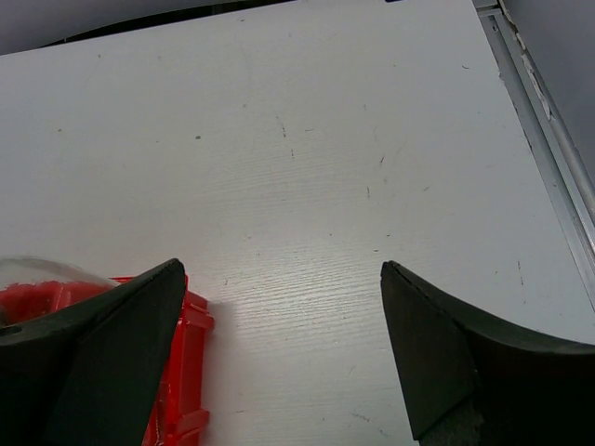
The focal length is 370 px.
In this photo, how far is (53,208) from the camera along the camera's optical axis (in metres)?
0.459

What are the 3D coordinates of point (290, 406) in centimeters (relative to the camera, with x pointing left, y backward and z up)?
(0.7, -34.6, -17.0)

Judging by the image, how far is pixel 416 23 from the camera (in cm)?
49.1

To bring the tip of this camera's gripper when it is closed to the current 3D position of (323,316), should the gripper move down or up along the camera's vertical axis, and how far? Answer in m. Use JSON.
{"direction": "down", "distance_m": 0.073}

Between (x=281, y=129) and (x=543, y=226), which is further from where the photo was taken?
(x=281, y=129)

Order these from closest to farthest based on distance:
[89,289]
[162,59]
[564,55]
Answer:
[89,289] → [564,55] → [162,59]

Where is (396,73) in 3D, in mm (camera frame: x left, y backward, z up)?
(-127, -466, 199)

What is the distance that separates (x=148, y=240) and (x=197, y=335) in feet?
0.464

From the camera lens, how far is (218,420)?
35.0 centimetres

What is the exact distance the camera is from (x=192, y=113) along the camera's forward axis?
48.4cm

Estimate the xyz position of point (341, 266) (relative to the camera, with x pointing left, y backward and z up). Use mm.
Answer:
(-47, -388, -40)

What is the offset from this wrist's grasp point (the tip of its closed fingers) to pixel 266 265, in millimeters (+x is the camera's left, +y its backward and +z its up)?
(28, -249, -24)

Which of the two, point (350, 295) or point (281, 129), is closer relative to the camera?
point (350, 295)

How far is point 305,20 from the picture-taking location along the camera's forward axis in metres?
0.517

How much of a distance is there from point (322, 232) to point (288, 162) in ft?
0.327

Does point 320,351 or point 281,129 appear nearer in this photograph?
point 320,351

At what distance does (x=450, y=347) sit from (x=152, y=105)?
0.516 meters

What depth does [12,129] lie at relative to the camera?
0.516m

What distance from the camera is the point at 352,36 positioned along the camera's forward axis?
49.6 centimetres

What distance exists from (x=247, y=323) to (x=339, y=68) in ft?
1.131

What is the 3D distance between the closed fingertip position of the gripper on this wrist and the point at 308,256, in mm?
247

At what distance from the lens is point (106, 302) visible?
96mm

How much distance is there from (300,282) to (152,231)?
0.615ft

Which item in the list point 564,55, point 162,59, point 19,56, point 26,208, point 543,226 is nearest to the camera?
point 543,226

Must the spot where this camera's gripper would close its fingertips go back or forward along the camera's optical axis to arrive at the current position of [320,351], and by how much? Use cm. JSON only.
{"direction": "forward", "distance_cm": 21.1}

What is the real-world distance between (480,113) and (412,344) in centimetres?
40.7

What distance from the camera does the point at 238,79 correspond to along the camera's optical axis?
495 millimetres
